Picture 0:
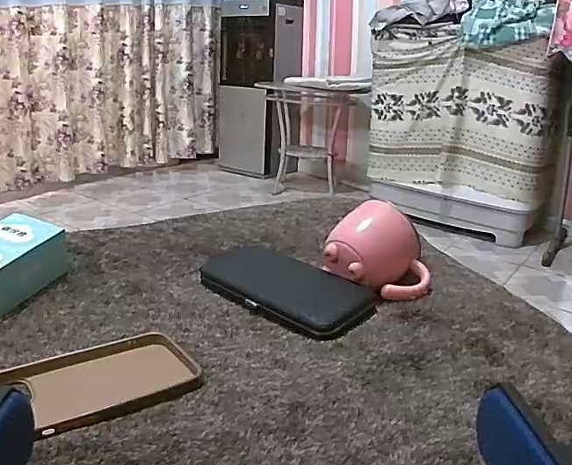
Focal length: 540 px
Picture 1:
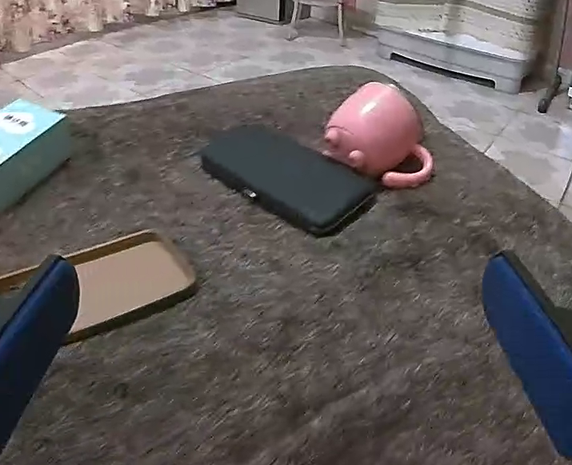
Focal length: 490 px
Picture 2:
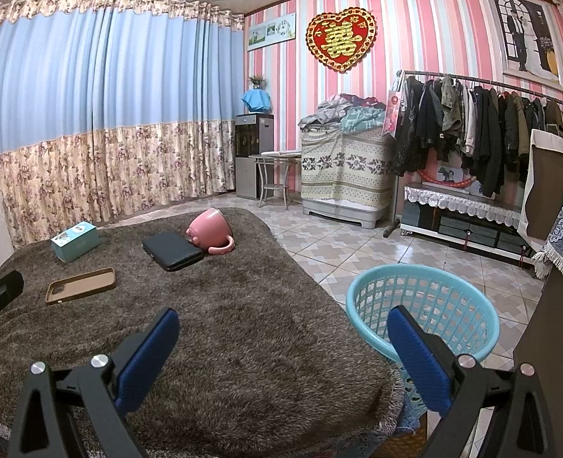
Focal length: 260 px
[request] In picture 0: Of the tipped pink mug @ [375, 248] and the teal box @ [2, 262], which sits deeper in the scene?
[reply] The tipped pink mug is the farther one.
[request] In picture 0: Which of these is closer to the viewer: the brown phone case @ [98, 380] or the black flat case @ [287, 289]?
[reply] I'd say the brown phone case.
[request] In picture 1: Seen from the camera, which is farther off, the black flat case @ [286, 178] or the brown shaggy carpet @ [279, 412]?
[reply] The black flat case, by depth.
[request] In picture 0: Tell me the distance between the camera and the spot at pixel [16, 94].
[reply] Roughly 2.32 meters.
